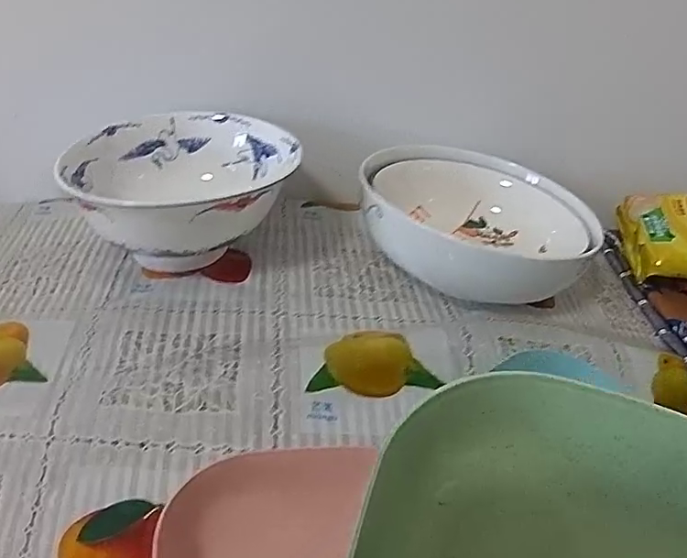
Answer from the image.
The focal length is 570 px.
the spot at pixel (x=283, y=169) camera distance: 40.9 cm
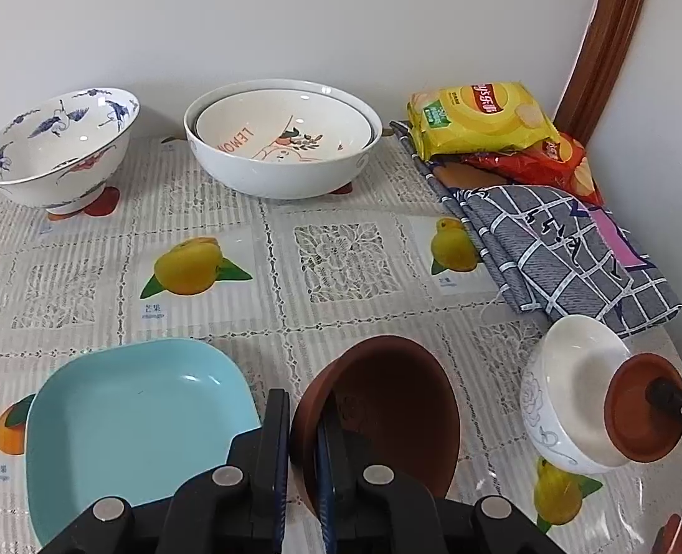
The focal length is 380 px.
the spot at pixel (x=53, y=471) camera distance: 15.5 cm
